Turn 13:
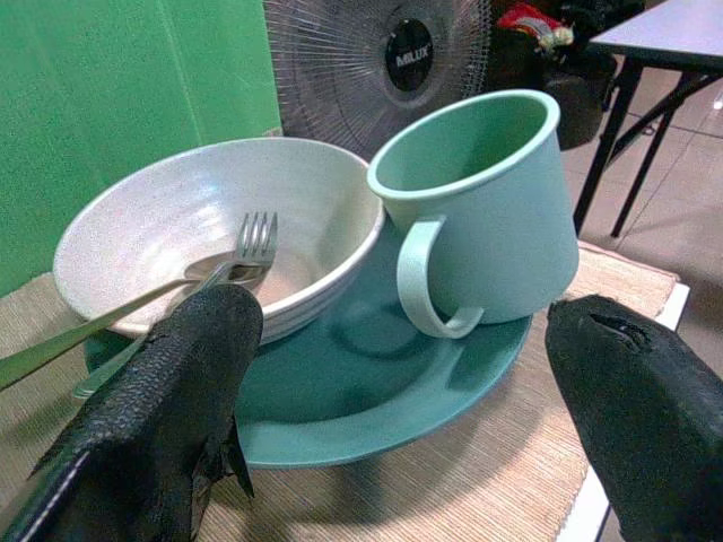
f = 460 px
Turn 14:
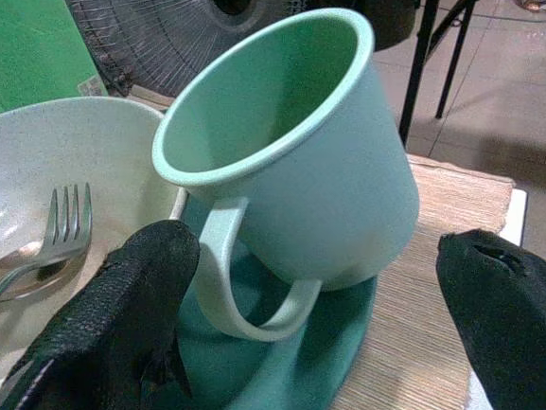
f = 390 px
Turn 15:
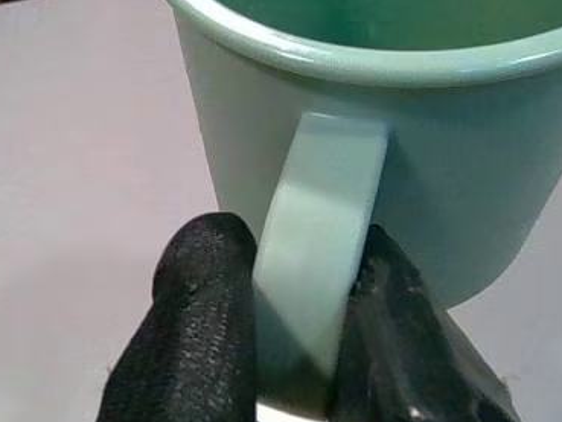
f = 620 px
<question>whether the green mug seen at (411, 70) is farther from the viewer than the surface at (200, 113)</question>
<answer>No</answer>
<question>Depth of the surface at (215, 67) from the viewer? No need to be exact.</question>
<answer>4 inches</answer>
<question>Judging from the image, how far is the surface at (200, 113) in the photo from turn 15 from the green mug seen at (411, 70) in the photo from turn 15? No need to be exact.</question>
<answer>2 inches</answer>
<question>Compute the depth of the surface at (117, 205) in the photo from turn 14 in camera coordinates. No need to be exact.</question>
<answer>8 inches</answer>
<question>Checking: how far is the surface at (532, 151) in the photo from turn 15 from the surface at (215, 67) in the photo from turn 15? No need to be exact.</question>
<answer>2 inches</answer>
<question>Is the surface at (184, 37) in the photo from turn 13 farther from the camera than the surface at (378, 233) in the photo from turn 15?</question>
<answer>Yes</answer>
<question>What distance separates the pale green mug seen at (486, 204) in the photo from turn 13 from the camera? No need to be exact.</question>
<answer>7 inches</answer>
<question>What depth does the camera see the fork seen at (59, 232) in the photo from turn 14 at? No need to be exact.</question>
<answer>8 inches</answer>
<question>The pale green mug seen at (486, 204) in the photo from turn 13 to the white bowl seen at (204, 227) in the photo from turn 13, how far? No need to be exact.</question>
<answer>7 inches</answer>
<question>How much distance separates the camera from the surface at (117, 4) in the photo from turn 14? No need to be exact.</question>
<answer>18 inches</answer>
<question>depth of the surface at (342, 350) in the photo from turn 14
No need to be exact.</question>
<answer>5 inches</answer>
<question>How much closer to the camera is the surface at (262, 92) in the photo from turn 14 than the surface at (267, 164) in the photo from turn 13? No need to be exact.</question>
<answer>4 inches</answer>
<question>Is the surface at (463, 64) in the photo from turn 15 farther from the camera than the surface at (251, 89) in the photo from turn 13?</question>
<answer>No</answer>
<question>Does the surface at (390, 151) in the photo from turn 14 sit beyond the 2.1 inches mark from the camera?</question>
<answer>Yes</answer>
